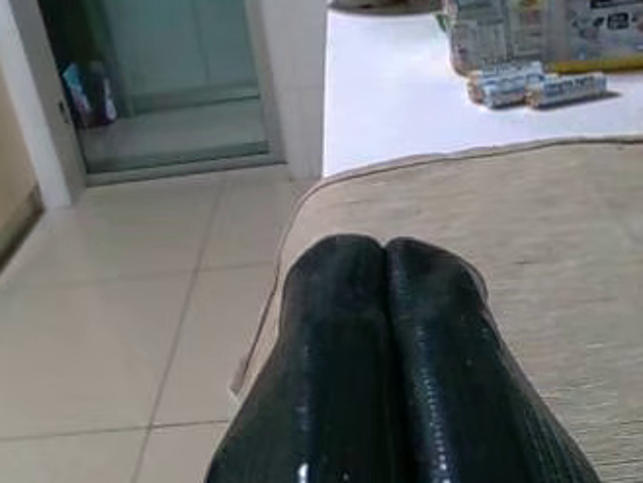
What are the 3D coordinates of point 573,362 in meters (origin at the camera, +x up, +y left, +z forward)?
(-0.039, -0.081, 0.256)

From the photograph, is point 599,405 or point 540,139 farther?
point 540,139

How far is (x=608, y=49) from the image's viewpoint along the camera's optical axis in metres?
0.50

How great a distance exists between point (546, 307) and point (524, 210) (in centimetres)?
7.7

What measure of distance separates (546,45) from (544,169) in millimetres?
155

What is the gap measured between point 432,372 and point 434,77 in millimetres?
492

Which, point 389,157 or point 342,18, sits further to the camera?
point 342,18

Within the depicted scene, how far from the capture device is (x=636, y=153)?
0.39 meters

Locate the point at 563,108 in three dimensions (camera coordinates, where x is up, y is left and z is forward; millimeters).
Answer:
(79, -144, 465)

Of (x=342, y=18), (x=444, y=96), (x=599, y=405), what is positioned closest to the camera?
(x=599, y=405)

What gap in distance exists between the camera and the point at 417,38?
63.7 cm

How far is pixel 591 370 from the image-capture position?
252 mm

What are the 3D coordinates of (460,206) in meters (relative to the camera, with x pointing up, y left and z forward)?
(0.016, -0.064, 0.363)

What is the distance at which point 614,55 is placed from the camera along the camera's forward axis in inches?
19.70

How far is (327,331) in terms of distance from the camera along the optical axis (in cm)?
7.4

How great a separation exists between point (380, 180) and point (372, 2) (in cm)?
40.3

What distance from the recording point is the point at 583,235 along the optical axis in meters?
0.33

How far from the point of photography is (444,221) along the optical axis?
13.85 inches

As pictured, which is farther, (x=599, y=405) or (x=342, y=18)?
(x=342, y=18)

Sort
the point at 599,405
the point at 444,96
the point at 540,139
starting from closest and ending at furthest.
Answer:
1. the point at 599,405
2. the point at 540,139
3. the point at 444,96

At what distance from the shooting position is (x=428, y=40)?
2.051ft

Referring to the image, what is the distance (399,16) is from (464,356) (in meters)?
0.68
